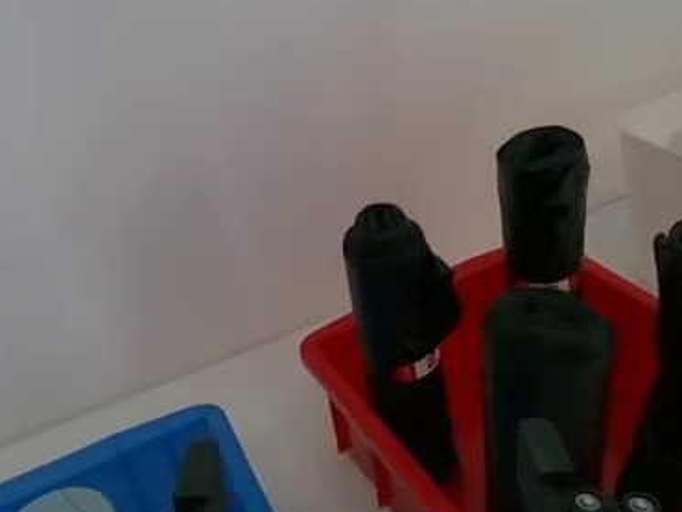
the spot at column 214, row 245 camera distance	46.7 centimeters.
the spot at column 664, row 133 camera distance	51.1 centimeters.
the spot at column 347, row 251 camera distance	31.5 centimeters.
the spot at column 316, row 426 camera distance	44.8 centimeters.
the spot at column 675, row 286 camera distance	27.2 centimeters.
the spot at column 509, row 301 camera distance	24.8 centimeters.
